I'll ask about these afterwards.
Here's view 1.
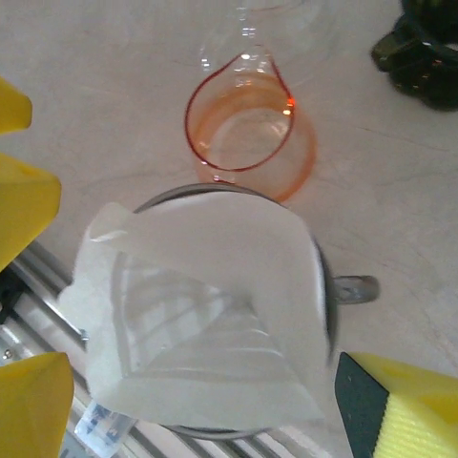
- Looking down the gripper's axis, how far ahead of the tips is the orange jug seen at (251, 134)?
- 27.3 cm
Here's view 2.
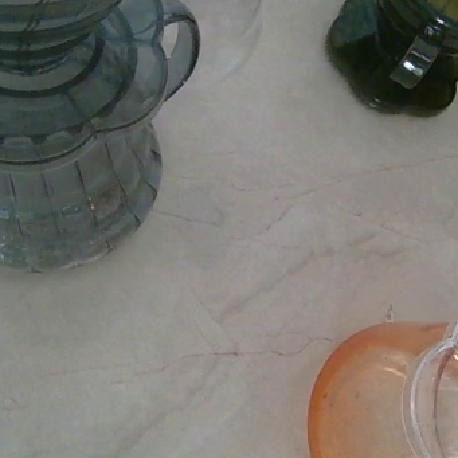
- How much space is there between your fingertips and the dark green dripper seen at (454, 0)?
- 32.8 cm
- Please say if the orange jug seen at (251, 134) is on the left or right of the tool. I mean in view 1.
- Right
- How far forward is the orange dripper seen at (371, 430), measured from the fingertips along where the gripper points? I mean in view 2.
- 12.7 cm
